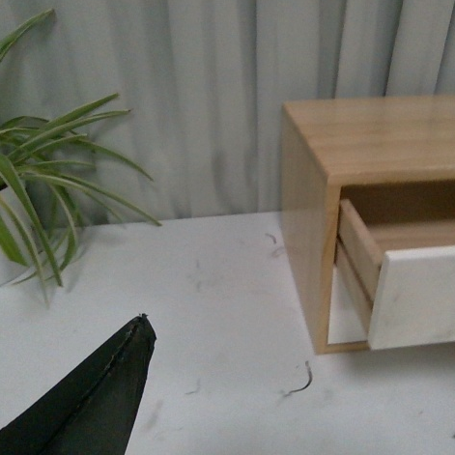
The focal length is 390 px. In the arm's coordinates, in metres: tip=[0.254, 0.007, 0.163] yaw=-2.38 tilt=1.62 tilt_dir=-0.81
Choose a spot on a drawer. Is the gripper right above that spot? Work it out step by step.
Drawer: pixel (426, 292)
Spot straight below the gripper: below the picture
Error right in the picture: about 0.096 m
Error up in the picture: about 0.113 m
Picture right, in the arm's axes = (cos(yaw), sin(yaw)) = (cos(-2.38), sin(-2.38)) = (-0.724, -0.690)
Picture up, in the arm's axes = (-sin(yaw), cos(yaw)) = (0.690, -0.724)
Move = error right * picture right + error up * picture up = 0.096 * (-0.724, -0.690) + 0.113 * (0.690, -0.724) = (0.008, -0.148) m
Goal = tip + move = (0.254, 0.007) + (0.008, -0.148) = (0.262, -0.141) m
Distance to move = sqrt(0.008^2 + (-0.148)^2) = 0.148 m
Lined up (within 0.02 m)? 0.148 >= 0.02, so no
